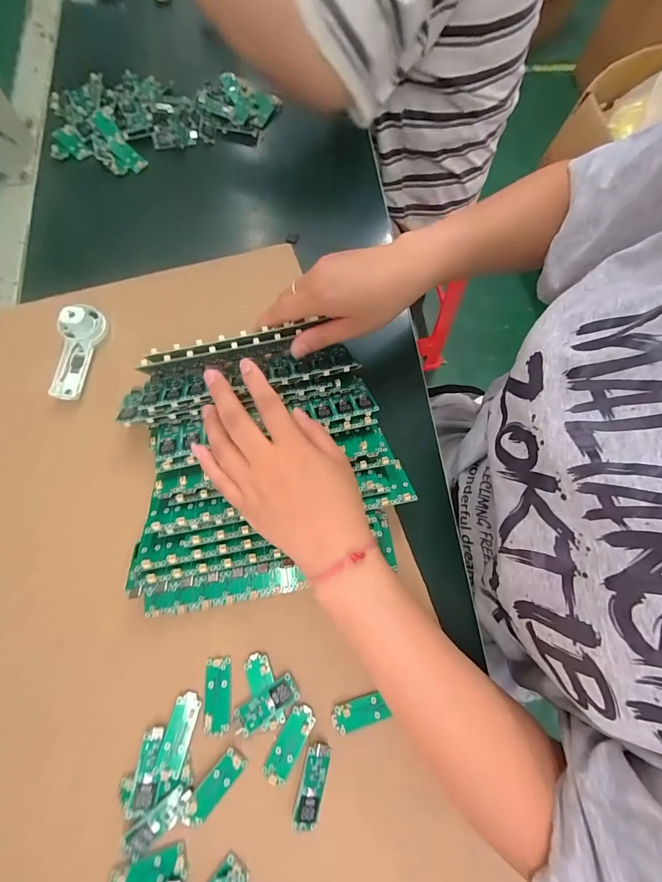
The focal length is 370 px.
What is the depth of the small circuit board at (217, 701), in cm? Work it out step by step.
Edges: (217, 658), (217, 735)
Physical span ≈ 5.9 cm
Span in pixels = 735 - 658 = 77 px
Depth = focal length * physical span / span in pixels = 370 * 5.9 / 77 = 28.4 cm
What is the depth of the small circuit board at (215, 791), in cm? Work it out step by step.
Edges: (240, 753), (185, 822)
Physical span ≈ 6.2 cm
Span in pixels = sqrt((240 - 185)^2 + (822 - 753)^2) = 88 px
Depth = focal length * physical span / span in pixels = 370 * 6.2 / 88 = 26.1 cm
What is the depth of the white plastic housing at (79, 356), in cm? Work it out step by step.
Edges: (84, 304), (73, 401)
Physical span ≈ 9.2 cm
Span in pixels = sqrt((84 - 73)^2 + (401 - 304)^2) = 98 px
Depth = focal length * physical span / span in pixels = 370 * 9.2 / 98 = 34.7 cm
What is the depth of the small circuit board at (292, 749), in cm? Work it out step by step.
Edges: (308, 706), (270, 782)
Physical span ≈ 6.3 cm
Span in pixels = sqrt((308 - 270)^2 + (782 - 706)^2) = 85 px
Depth = focal length * physical span / span in pixels = 370 * 6.3 / 85 = 27.4 cm
